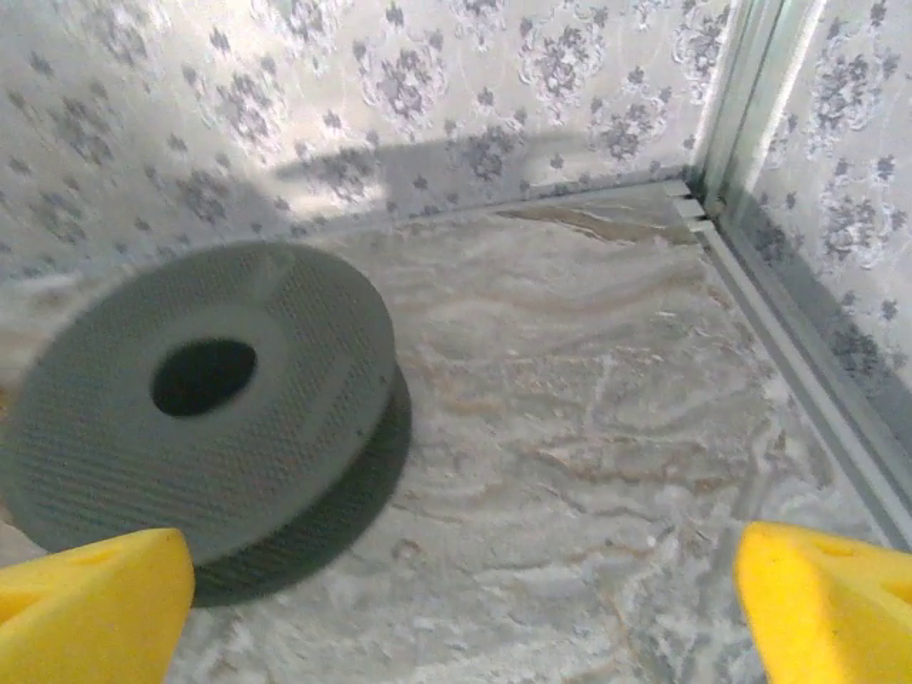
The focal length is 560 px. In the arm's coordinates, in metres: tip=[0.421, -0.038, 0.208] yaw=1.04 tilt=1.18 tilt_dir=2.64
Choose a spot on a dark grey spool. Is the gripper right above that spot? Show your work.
Dark grey spool: at (198, 392)
Going straight down, the gripper lands: below the picture
Gap right in the picture ≈ -0.155 m
Gap up in the picture ≈ 0.150 m
Picture right, in the arm's axes = (cos(yaw), sin(yaw)) = (cos(1.04), sin(1.04)) = (0.506, 0.862)
Picture up, in the arm's axes = (-sin(yaw), cos(yaw)) = (-0.862, 0.506)
Move = gap right * picture right + gap up * picture up = -0.155 * (0.506, 0.862) + 0.150 * (-0.862, 0.506) = (-0.208, -0.058) m
Goal = tip + move = (0.421, -0.038) + (-0.208, -0.058) = (0.213, -0.096) m
Length of the move = sqrt((-0.208)^2 + (-0.058)^2) = 0.216 m
Lined up (within 0.02 m)? 0.216 >= 0.02, so no
